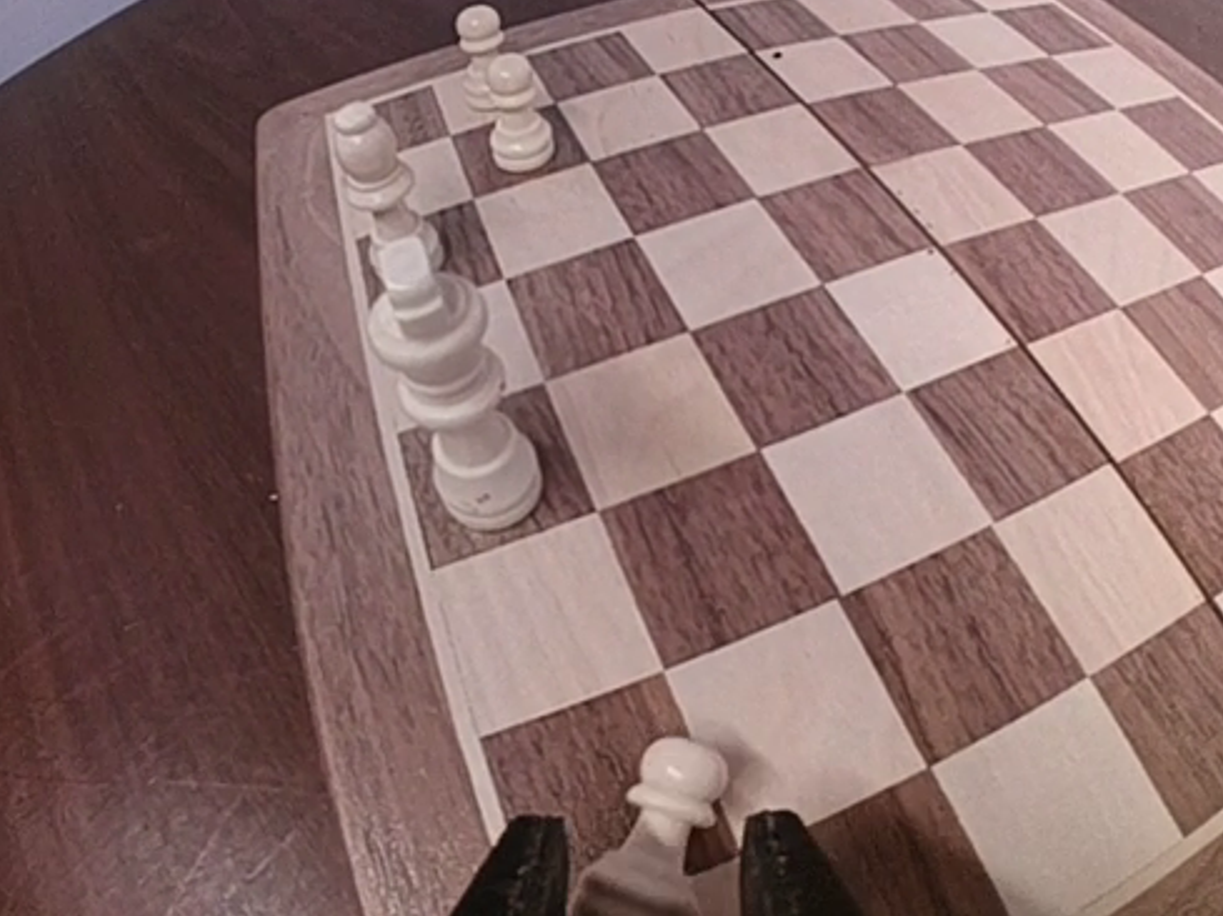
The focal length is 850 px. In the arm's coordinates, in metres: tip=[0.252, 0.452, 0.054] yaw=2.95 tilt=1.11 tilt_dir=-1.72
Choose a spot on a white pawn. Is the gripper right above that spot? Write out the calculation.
White pawn: at (674, 807)
Going straight down, the gripper lands at: (660, 863)
Offset right in the image: about 0.001 m
Offset up in the image: about 0.008 m
Image right, in the arm's axes = (cos(yaw), sin(yaw)) = (cos(2.95), sin(2.95)) = (-0.982, 0.190)
Image up, in the arm's axes = (-sin(yaw), cos(yaw)) = (-0.190, -0.982)
Move = offset right * image right + offset up * image up = 0.001 * (-0.982, 0.190) + 0.008 * (-0.190, -0.982) = (-0.003, -0.008) m
Goal = tip + move = (0.252, 0.452) + (-0.003, -0.008) = (0.249, 0.444) m
Distance to move = sqrt((-0.003)^2 + (-0.008)^2) = 0.009 m
Lined up (within 0.02 m)? 0.009 < 0.02, so yes
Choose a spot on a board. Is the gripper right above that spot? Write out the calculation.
Board: at (323, 556)
Going straight down, the gripper lands at: (660, 863)
Offset right in the image: about -0.059 m
Offset up in the image: about 0.053 m
Image right, in the arm's axes = (cos(yaw), sin(yaw)) = (cos(2.95), sin(2.95)) = (-0.982, 0.190)
Image up, in the arm's axes = (-sin(yaw), cos(yaw)) = (-0.190, -0.982)
Move = offset right * image right + offset up * image up = -0.059 * (-0.982, 0.190) + 0.053 * (-0.190, -0.982) = (0.048, -0.063) m
Goal = tip + move = (0.252, 0.452) + (0.048, -0.063) = (0.300, 0.389) m
Distance to move = sqrt(0.048^2 + (-0.063)^2) = 0.079 m
Lined up (within 0.02 m)? 0.079 >= 0.02, so no
